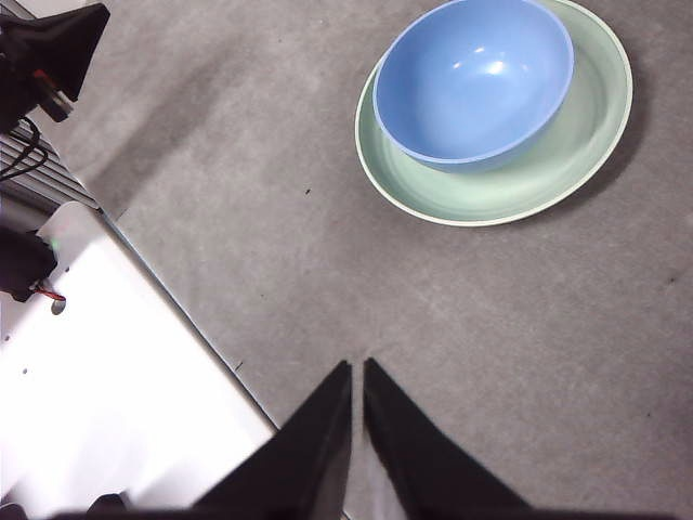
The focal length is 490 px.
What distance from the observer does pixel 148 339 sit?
17.24 inches

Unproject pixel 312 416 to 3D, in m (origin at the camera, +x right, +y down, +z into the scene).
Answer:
(-0.008, 0.030, 0.092)

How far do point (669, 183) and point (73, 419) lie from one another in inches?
20.17

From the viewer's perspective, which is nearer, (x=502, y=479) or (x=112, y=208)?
(x=502, y=479)

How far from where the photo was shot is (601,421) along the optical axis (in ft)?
0.969

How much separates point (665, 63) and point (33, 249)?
58.2cm

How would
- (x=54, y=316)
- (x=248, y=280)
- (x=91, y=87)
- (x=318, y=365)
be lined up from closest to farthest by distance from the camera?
(x=318, y=365)
(x=248, y=280)
(x=54, y=316)
(x=91, y=87)

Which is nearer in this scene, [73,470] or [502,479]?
[502,479]

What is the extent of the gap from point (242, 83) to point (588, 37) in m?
0.321

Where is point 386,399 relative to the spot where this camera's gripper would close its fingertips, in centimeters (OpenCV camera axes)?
(0.5, -0.1, -2.5)

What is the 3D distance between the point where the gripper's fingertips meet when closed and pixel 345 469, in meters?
0.023

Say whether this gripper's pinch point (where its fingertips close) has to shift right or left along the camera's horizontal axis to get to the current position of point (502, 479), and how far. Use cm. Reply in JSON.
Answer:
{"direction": "right", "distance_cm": 9.0}

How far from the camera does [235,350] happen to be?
1.320 feet

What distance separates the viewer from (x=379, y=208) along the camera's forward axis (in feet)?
1.310

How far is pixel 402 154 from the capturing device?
40.3 centimetres

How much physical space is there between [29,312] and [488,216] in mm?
465

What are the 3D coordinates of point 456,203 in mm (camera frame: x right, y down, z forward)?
(76, -42, 368)

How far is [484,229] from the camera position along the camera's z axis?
1.186 ft

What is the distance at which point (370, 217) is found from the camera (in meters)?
0.399

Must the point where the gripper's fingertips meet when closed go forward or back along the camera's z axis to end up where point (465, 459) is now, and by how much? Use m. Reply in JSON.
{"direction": "back", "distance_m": 0.045}

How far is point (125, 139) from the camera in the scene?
1.769 feet

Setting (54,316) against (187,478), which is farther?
(54,316)

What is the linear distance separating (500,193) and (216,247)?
0.252 m

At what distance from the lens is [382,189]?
1.258ft

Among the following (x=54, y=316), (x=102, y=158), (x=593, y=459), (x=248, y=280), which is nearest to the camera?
(x=593, y=459)

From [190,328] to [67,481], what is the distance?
0.545 feet

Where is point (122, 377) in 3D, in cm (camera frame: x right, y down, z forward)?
(-20.5, 10.5, 43.4)
